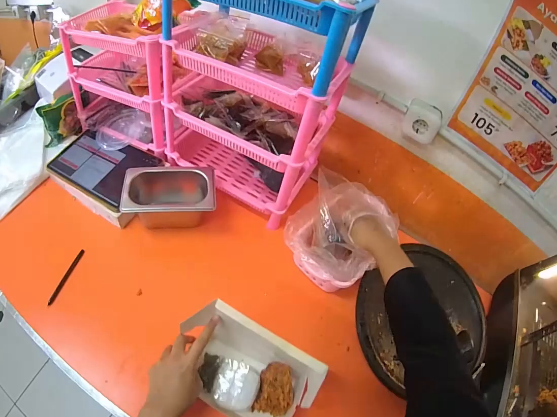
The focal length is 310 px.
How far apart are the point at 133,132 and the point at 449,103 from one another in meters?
0.736

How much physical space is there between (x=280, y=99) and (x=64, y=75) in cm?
60.5

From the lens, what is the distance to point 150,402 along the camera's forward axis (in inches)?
13.17

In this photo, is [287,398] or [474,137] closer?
[287,398]

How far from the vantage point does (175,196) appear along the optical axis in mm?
678

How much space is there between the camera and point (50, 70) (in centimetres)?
64.6

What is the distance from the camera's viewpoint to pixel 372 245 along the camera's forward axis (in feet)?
1.706

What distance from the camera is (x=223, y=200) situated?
679 mm

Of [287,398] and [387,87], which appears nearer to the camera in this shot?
[287,398]

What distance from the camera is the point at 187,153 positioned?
2.448 feet

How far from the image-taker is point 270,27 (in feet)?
1.772

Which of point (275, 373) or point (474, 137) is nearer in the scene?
point (275, 373)

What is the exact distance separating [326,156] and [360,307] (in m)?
0.494

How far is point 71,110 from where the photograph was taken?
665 millimetres

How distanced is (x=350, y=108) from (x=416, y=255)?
0.385m

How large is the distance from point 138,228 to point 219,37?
1.339 feet

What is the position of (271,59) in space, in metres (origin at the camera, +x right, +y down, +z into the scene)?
(-0.008, -0.272, 0.524)

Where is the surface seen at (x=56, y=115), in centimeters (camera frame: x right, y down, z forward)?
(-54.4, -24.5, 61.0)

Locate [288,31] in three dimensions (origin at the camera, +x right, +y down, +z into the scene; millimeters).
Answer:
(28, -343, 535)

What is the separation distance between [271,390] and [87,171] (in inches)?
22.92

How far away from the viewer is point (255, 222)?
66.8cm
